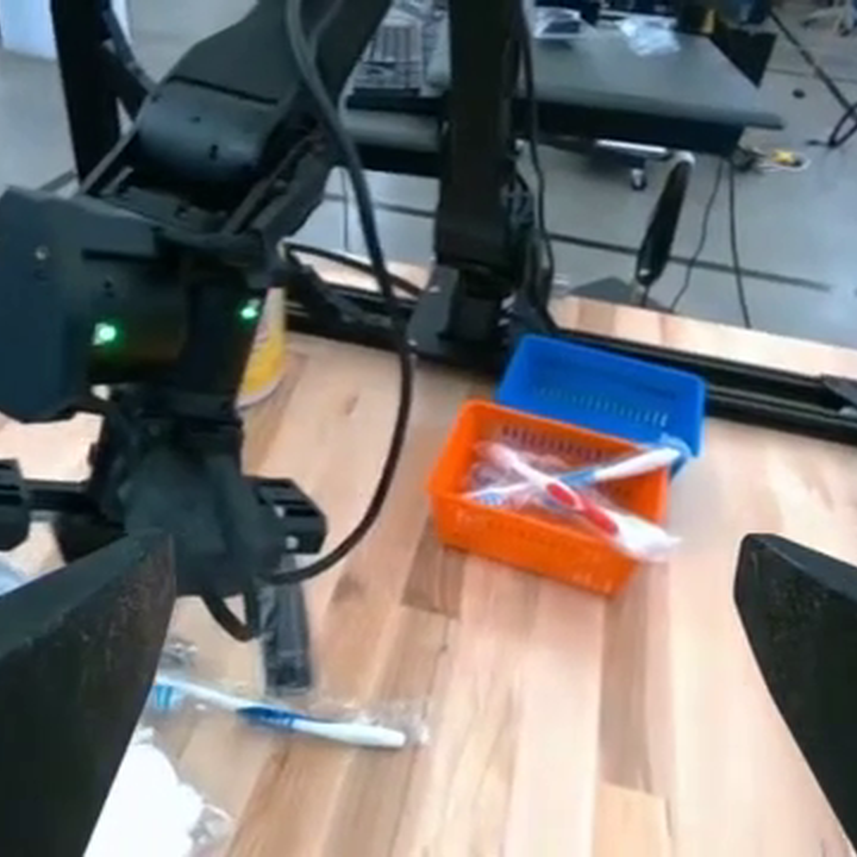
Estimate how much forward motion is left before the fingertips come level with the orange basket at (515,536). 35.9 centimetres along the approach axis.
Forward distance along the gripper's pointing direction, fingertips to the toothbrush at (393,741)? I'd say 24.4 centimetres.
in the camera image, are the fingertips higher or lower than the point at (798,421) In the camera image, the fingertips appear lower than the point at (798,421).
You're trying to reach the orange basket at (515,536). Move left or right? Right for the orange basket at (515,536).
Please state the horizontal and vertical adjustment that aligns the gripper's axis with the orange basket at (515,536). Go 7.4 centimetres right and 19.0 centimetres down.
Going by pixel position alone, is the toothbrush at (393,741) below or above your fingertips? The toothbrush at (393,741) appears below the fingertips in the picture.
